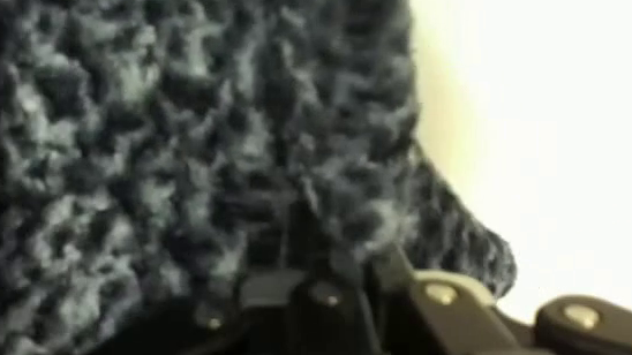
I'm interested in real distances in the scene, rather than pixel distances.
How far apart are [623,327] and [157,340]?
0.064 meters

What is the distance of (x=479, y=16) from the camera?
0.263 metres

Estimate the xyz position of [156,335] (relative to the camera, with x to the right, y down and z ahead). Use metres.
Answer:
(-0.021, 0.021, 0.112)

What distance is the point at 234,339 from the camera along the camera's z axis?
0.119m

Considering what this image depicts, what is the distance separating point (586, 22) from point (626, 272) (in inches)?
3.13

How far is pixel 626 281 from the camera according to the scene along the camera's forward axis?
28.7 cm

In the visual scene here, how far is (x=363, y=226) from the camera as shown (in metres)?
0.153

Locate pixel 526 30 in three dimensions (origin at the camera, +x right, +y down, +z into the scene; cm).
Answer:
(6.2, -4.4, 26.7)

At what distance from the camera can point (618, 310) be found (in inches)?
5.09

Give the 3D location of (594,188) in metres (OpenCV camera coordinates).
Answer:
(0.083, 0.003, 0.277)

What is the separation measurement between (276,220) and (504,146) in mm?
130

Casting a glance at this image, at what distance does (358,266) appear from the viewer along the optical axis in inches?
5.51

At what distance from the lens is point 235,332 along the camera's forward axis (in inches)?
4.71

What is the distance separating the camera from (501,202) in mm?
273

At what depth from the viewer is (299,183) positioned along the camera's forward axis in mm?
155
